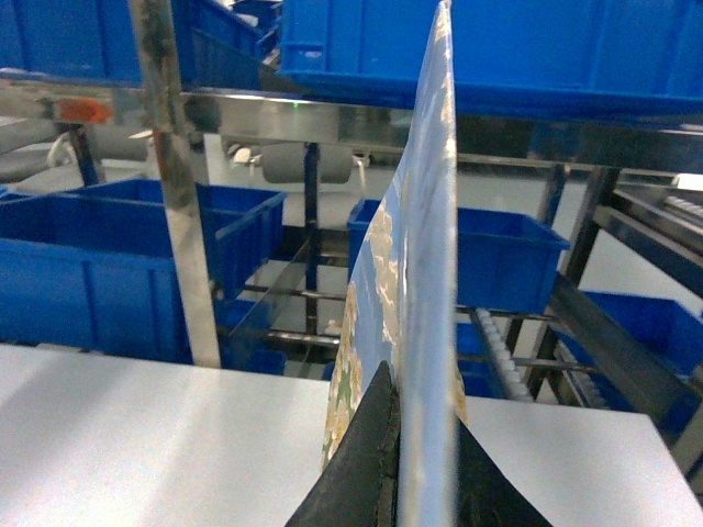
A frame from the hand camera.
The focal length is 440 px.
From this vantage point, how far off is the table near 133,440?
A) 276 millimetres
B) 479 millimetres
B) 479 millimetres
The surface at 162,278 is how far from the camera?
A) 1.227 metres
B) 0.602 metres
B) 0.602 metres
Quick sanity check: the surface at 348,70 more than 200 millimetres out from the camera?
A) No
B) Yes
B) Yes
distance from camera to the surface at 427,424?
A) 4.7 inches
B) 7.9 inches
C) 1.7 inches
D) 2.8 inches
D) 2.8 inches
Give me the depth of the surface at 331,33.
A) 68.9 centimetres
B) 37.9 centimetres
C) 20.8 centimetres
B) 37.9 centimetres
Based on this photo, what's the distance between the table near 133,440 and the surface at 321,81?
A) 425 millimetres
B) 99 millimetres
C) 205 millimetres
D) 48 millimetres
A) 425 millimetres
